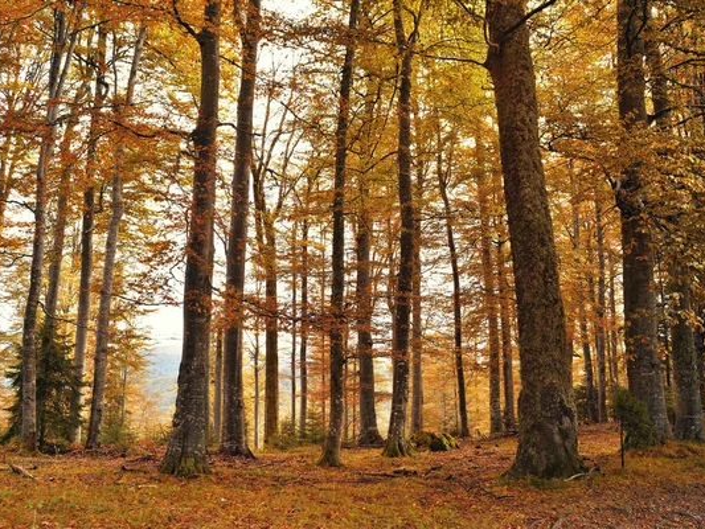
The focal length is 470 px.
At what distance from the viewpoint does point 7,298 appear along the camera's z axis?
23781 mm

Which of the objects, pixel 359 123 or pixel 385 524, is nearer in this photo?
pixel 385 524

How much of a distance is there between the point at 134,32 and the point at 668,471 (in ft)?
57.7

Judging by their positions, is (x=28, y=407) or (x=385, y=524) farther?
(x=28, y=407)

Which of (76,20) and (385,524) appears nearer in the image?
(385,524)

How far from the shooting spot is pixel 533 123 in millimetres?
7800

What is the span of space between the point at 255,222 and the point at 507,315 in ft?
30.6

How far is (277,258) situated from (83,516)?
32.5 feet

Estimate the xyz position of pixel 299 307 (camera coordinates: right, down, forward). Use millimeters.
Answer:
(-979, 797, 8822)

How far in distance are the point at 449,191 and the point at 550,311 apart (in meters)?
12.2

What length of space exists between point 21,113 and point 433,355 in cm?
1115

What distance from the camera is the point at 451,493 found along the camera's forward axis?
6.77 metres

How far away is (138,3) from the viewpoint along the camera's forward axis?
26.9 ft

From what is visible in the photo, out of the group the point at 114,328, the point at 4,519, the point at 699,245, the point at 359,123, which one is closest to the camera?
the point at 4,519

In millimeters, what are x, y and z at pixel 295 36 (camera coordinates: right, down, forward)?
(-986, -3972, 8267)

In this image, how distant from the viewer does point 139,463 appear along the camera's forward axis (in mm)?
9188

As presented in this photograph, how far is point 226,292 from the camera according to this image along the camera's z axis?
841cm

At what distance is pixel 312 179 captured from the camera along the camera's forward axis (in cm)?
1788

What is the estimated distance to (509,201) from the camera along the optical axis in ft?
25.4

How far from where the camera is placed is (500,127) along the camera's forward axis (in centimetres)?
792

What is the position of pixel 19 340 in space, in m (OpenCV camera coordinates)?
(-17.93, 4.09, 26.03)

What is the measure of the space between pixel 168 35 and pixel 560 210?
1517 centimetres

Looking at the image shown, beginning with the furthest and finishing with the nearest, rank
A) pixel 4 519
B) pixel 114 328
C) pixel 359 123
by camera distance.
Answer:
pixel 114 328 > pixel 359 123 > pixel 4 519
